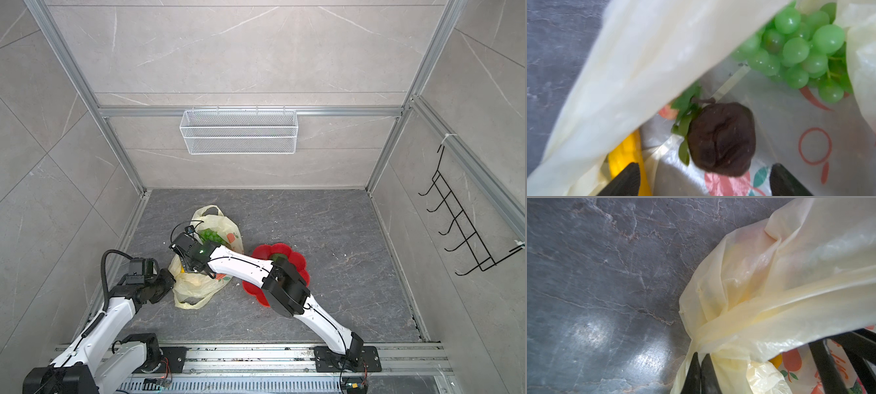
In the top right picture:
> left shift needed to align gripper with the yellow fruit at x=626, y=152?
yes
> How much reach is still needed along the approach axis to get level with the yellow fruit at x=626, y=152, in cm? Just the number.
3.6
